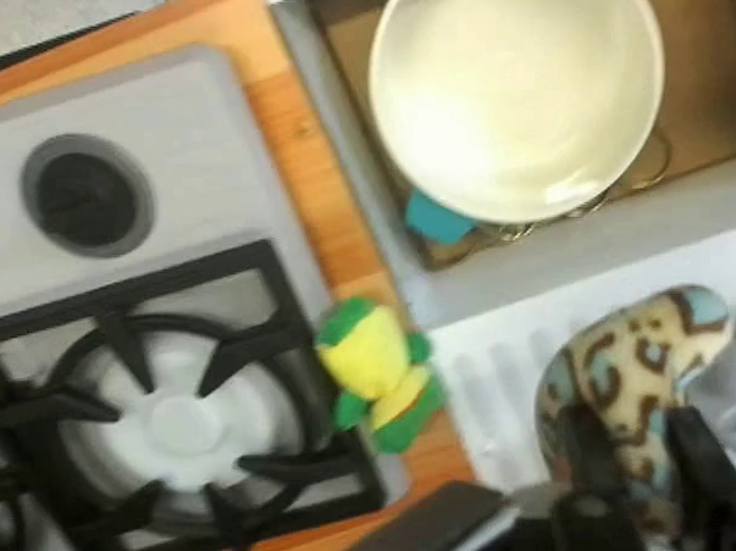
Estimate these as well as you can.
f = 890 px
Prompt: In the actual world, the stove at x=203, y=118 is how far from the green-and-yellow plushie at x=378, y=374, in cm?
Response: Around 11.9 cm.

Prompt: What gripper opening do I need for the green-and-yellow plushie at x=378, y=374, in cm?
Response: Around 4.4 cm.

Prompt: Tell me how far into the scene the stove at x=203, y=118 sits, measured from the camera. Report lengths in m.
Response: Around 0.329 m.

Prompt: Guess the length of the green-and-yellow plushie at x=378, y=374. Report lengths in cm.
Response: Around 6.9 cm.

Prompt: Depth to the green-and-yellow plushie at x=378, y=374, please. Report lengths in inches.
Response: Around 14.6 in.

